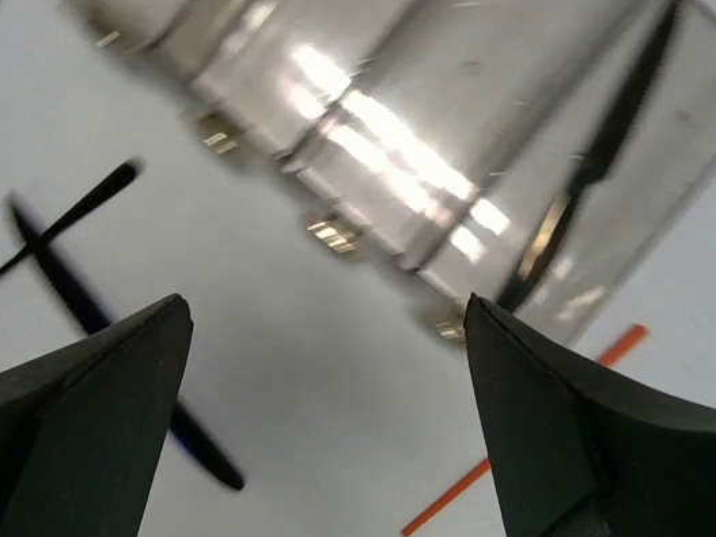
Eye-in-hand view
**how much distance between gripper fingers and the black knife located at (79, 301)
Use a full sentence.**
The black knife located at (79, 301) is located 22.0 centimetres from the end effector's fingertips.

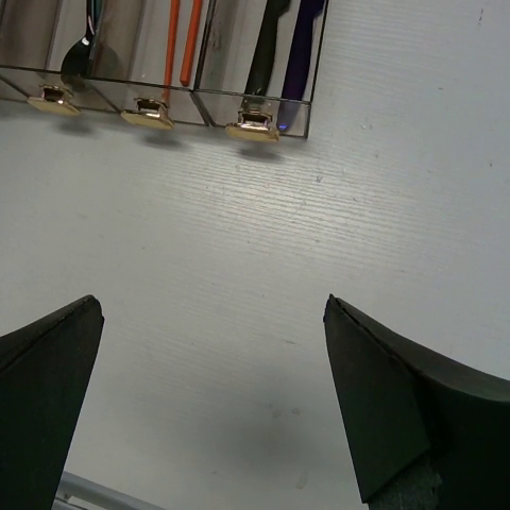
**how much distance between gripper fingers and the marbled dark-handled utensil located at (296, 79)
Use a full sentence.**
The marbled dark-handled utensil located at (296, 79) is located 24.8 centimetres from the end effector's fingertips.

